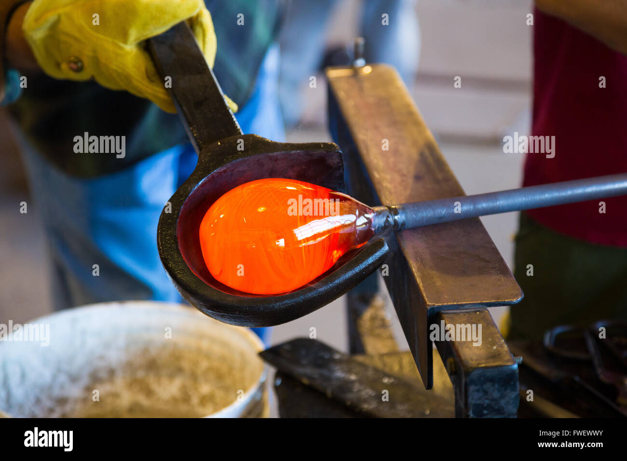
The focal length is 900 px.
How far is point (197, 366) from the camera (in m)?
1.14
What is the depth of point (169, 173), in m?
1.39
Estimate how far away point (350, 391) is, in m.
0.94
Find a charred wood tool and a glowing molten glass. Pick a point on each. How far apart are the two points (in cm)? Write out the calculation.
Charred wood tool: pixel (355, 381), depth: about 94.9 cm
Glowing molten glass: pixel (280, 234), depth: about 71.7 cm
Difference in the image plane: about 17.2 cm
Depth difference = 94.9 - 71.7 = 23.2 cm
Straight-line distance = sqrt(difference in the image plane^2 + depth difference^2) = sqrt(17.2^2 + 23.2^2) = 28.9 cm
